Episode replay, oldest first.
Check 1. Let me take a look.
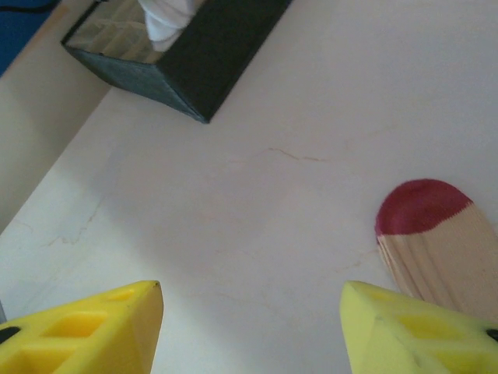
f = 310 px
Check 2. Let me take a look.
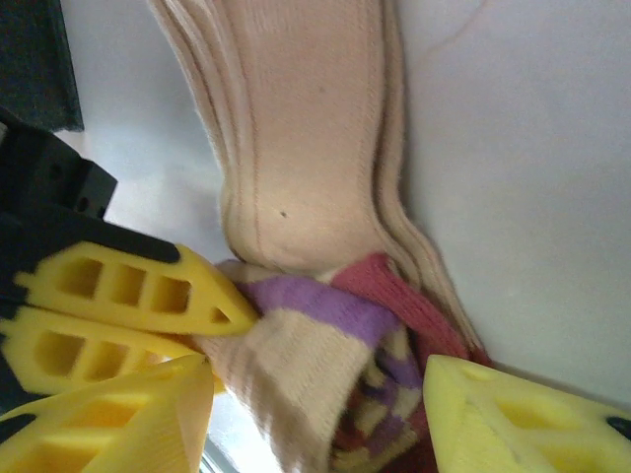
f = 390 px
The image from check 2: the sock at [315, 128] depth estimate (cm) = 10
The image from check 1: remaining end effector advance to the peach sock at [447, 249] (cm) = 11
